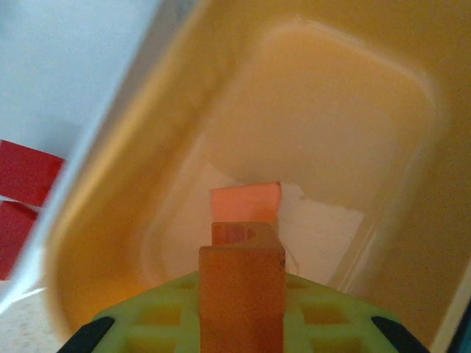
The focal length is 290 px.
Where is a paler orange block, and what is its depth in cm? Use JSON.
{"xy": [245, 201], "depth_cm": 15.2}
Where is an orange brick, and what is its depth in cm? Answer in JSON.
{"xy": [241, 287], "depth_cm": 5.9}
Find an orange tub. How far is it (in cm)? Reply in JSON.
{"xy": [346, 88], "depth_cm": 19.2}
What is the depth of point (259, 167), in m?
0.188
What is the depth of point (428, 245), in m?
0.139
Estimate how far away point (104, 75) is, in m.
0.209
